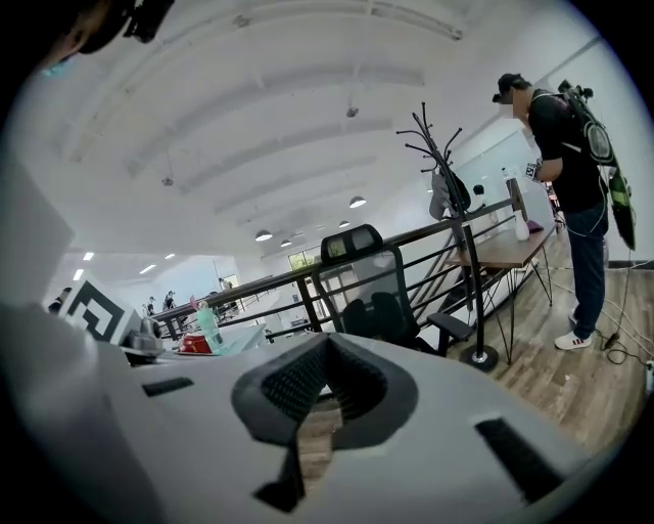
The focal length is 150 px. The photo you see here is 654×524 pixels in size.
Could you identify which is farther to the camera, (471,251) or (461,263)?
(461,263)

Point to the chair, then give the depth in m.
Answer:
(360,281), 0.822 m

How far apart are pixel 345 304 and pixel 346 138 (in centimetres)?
382.3

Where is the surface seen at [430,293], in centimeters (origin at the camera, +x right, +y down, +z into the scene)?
(192.6, 65.2, 252.9)

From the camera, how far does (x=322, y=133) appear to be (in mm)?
2806

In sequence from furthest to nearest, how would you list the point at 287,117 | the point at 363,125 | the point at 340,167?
the point at 340,167 > the point at 363,125 > the point at 287,117

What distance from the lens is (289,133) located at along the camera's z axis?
2.58 metres

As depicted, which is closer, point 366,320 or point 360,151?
point 366,320

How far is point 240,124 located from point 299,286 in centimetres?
296.5

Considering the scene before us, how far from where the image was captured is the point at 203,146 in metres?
2.01

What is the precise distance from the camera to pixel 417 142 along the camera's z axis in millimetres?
2620

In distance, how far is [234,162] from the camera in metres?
2.79

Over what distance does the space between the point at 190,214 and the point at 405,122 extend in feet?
19.93

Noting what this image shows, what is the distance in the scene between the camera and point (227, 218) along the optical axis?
14.687 feet

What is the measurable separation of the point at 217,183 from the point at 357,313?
14.267 feet

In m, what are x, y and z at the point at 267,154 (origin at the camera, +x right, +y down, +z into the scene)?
(-1.345, -2.327, 2.934)

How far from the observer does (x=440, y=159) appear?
0.67m

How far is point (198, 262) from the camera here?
184.51 inches
